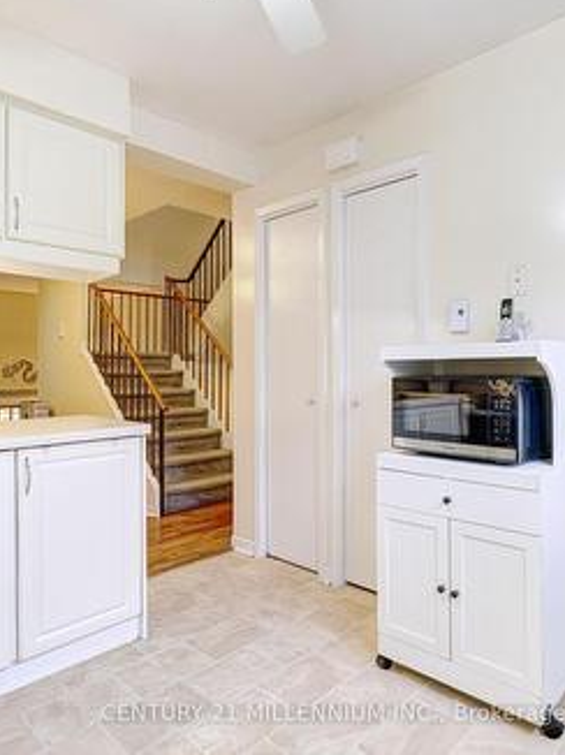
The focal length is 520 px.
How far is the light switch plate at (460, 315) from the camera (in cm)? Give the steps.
Opposite edges: (459, 300), (459, 333)
Physical size: about 15.4 cm
Apparent size = 333 - 300 = 33 px
Distance = focal length * physical size / apparent size = 520 * 15.4 / 33 = 242.7 cm
